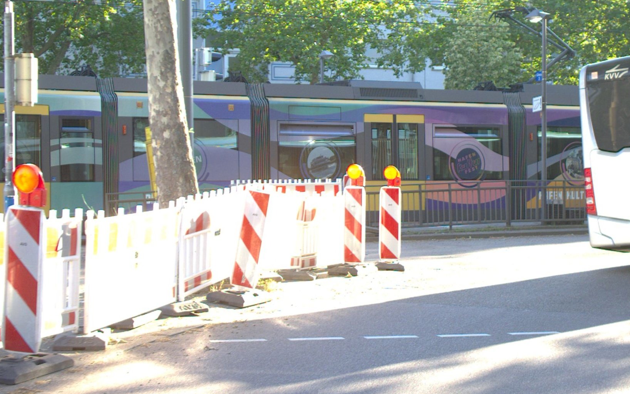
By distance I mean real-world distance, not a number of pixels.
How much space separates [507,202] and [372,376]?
2080 cm

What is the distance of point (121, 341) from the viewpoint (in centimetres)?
1104

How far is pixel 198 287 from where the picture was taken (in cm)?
1322

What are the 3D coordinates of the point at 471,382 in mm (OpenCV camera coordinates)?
(1133, 1334, 9560)

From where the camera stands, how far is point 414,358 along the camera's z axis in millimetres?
10771

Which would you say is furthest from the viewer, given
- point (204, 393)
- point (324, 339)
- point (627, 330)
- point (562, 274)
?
point (562, 274)

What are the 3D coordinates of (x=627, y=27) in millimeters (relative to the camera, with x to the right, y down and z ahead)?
(12767, -6891, 53790)

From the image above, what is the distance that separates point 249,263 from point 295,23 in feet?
111

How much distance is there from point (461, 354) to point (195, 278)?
3.17 m

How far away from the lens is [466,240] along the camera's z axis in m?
25.6

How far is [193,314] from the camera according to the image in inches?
495

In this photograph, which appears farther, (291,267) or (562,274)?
(562,274)

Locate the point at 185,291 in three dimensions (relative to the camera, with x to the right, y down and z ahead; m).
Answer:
(-1.25, 0.91, 12.79)

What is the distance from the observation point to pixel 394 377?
9.78 meters

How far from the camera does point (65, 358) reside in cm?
977

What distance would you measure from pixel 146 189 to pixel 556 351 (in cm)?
1593

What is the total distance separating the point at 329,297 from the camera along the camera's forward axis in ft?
49.6

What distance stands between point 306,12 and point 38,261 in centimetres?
3746

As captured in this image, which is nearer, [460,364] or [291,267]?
[460,364]

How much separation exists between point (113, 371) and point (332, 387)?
1.69 meters

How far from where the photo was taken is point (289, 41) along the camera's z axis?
46139 mm

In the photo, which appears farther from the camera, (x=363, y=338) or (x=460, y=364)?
(x=363, y=338)

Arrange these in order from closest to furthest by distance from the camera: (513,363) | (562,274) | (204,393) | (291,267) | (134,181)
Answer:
(204,393) < (513,363) < (291,267) < (562,274) < (134,181)
